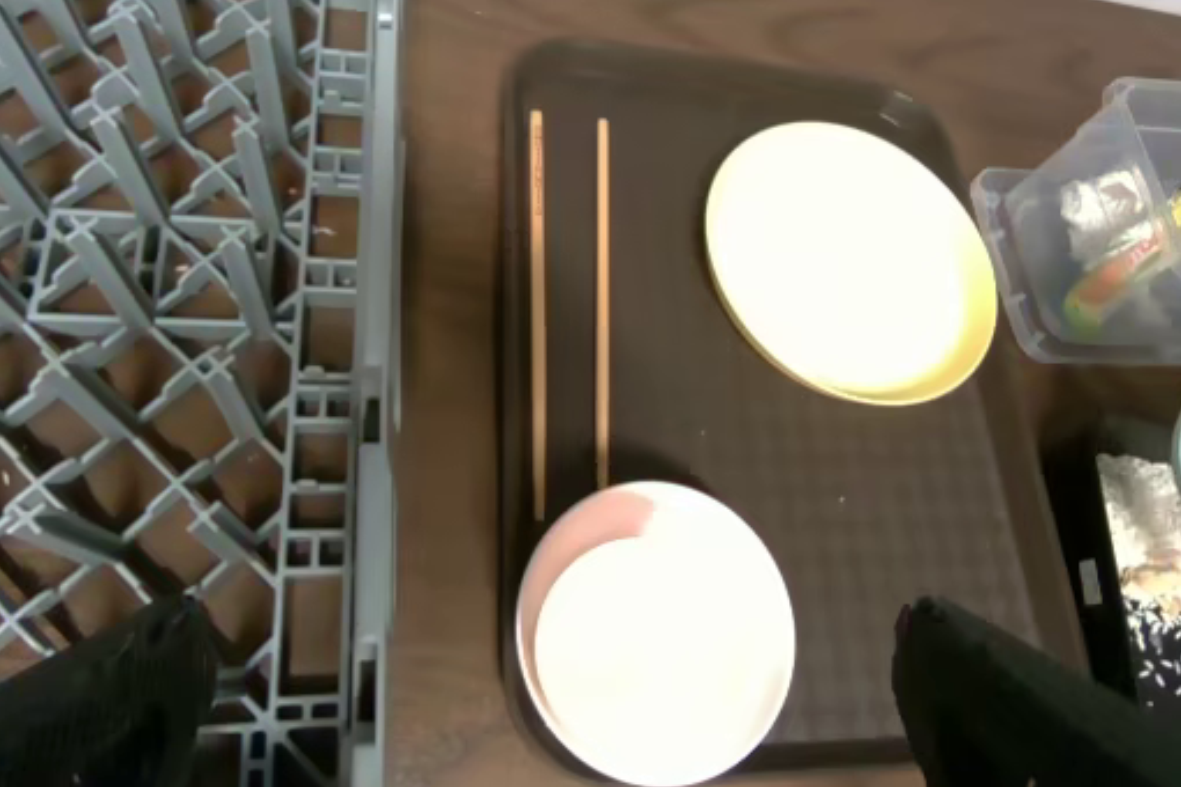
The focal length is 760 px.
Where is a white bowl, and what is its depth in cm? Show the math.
Position in the image: (651, 607)
Endpoints: (517, 634), (793, 634)
Size in the image = 793 − 517 = 276 px
True size ≈ 11.5 cm
Depth = focal length × true size ÷ size in the image = 760 × 11.5 ÷ 276 = 31.7 cm
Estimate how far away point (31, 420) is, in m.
0.33
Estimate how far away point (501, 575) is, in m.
0.35
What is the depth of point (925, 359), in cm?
43.0
